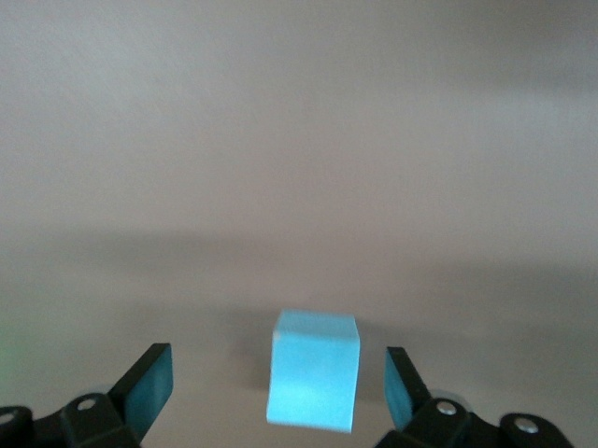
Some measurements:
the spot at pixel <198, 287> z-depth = 11.6 inches.
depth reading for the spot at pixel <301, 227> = 10.9 inches.
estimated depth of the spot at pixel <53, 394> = 12.9 inches.
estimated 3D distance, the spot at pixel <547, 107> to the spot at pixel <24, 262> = 16.7 inches.
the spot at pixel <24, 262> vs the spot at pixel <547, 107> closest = The spot at pixel <547, 107>.
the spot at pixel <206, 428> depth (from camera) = 12.7 inches.
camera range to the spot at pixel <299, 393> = 9.3 inches.
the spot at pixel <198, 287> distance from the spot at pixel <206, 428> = 5.3 inches.
